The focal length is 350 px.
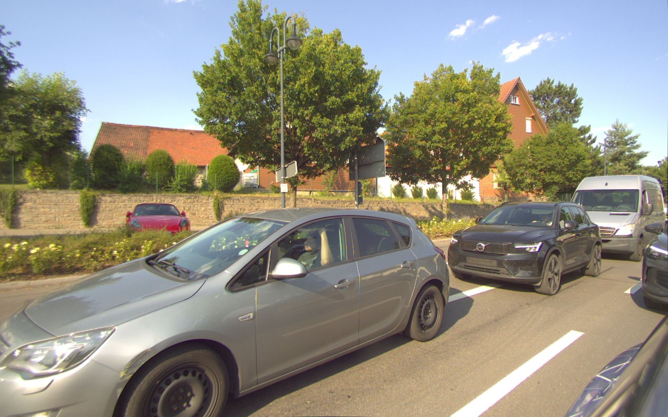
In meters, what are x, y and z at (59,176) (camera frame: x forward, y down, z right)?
(19.72, -1.56, -15.43)

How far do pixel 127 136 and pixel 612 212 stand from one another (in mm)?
42212

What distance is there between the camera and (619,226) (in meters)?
9.75

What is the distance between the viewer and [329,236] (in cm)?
314

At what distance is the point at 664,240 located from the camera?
4.87 m

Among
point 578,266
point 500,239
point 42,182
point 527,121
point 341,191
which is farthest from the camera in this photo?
point 527,121

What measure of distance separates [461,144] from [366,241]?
53.3 feet

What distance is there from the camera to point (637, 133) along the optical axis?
40716 millimetres

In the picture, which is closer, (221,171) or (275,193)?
(221,171)

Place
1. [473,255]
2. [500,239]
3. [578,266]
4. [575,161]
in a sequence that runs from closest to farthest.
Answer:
[500,239], [473,255], [578,266], [575,161]

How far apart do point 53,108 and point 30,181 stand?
13.4ft

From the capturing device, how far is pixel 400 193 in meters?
29.9

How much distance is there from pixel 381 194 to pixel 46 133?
22.7m

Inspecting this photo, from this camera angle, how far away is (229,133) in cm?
1265

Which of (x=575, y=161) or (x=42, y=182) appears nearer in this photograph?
(x=42, y=182)

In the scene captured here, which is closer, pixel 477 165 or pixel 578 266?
pixel 578 266

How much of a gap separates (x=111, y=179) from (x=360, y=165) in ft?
48.5

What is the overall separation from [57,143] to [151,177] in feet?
15.7

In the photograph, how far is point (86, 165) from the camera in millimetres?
19768

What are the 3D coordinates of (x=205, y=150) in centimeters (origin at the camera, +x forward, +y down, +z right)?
(3973, -598, -1424)

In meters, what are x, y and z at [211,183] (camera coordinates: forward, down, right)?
(22.72, -1.33, -7.80)

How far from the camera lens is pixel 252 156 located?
13554mm

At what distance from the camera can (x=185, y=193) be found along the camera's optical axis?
20.9m
